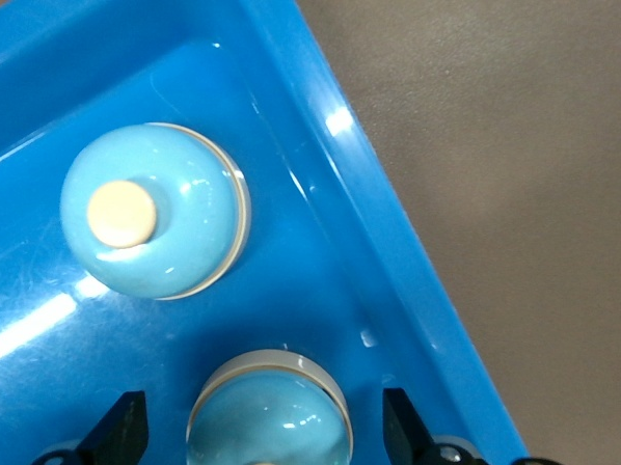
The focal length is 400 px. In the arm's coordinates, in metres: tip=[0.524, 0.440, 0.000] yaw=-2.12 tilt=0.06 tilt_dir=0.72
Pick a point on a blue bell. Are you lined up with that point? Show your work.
Blue bell: pixel (268, 436)
Going straight down, the gripper lands at: (264, 396)
Error right in the image: about 0.006 m
Error up in the image: about 0.006 m (measured parallel to the ground, though from here the point appears below the landing spot)
Image right, in the arm's axes = (cos(yaw), sin(yaw)) = (cos(-2.12), sin(-2.12)) = (-0.522, -0.853)
Image up, in the arm's axes = (-sin(yaw), cos(yaw)) = (0.853, -0.522)
Move = error right * image right + error up * image up = 0.006 * (-0.522, -0.853) + 0.006 * (0.853, -0.522) = (0.002, -0.008) m
Target = tip + move = (0.524, 0.440) + (0.002, -0.008) = (0.526, 0.432) m
Length of the move = sqrt(0.002^2 + (-0.008)^2) = 0.008 m
Lined up (within 0.02 m)? 0.008 < 0.02, so yes
